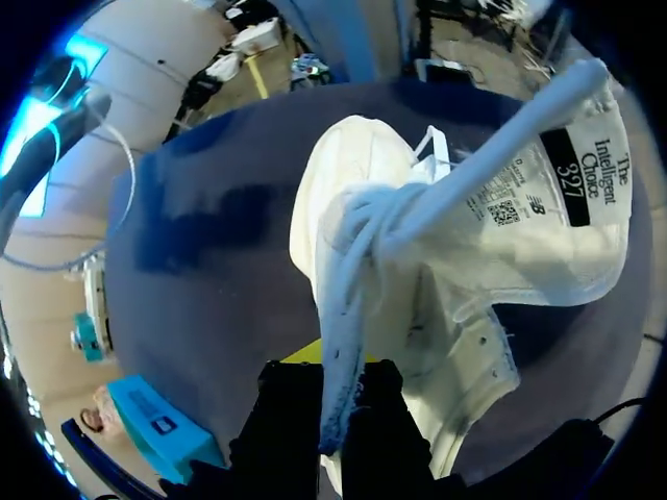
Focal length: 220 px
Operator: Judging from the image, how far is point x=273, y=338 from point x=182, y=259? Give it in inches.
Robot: Looks like 8.4 in.
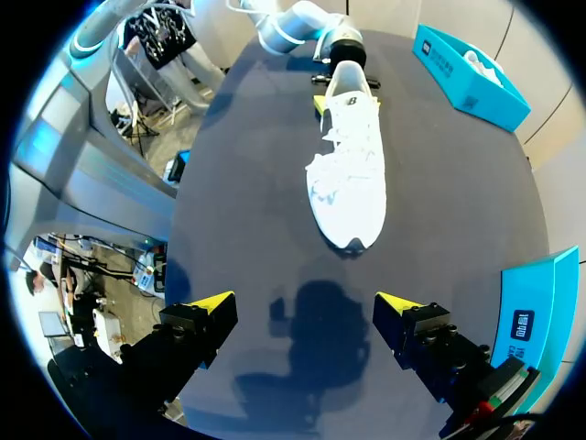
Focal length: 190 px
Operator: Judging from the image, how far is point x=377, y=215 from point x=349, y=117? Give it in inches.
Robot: Looks like 5.3 in.
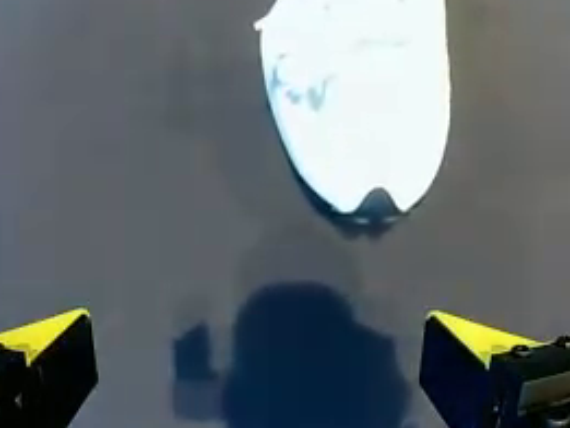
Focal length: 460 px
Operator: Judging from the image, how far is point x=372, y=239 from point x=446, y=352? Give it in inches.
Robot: Looks like 6.9 in.
